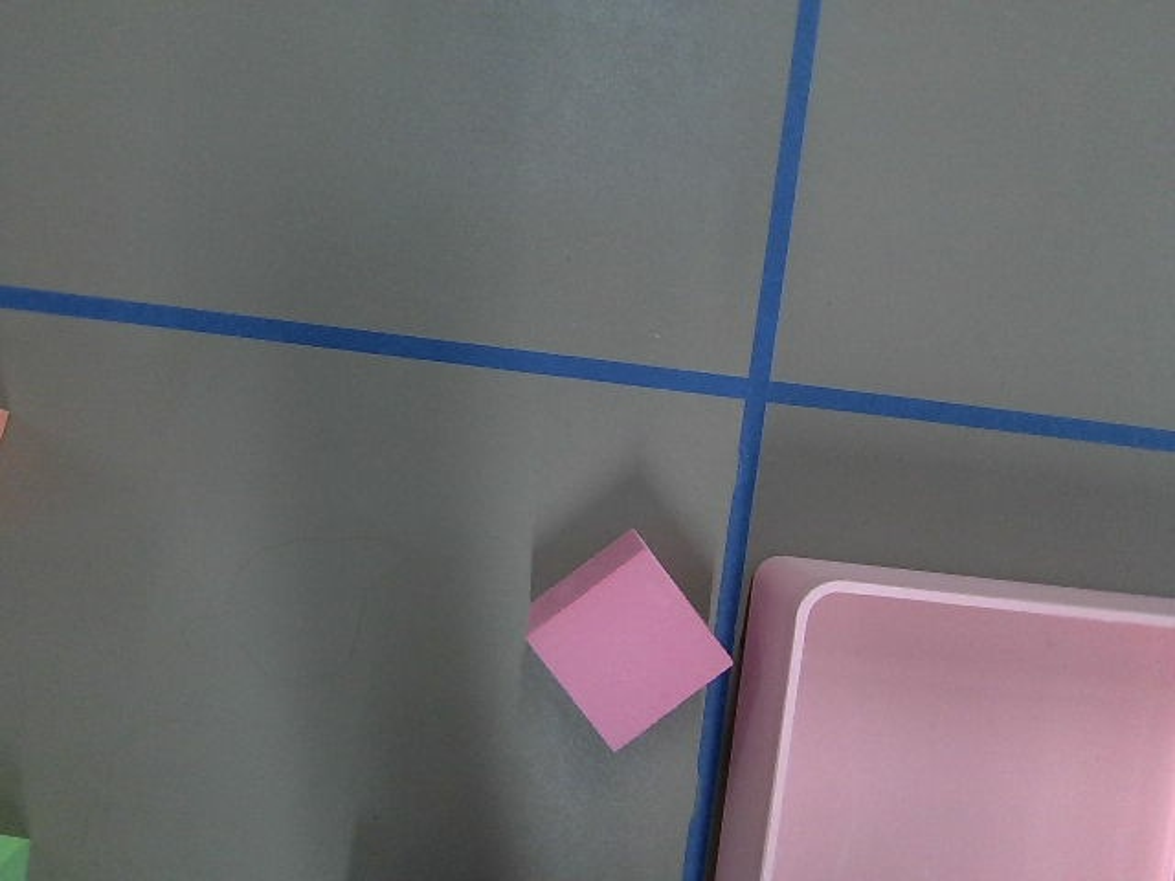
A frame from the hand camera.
the block at column 617, row 634 breadth	2.4 in
viewer distance to the block at column 617, row 634	13.3 in
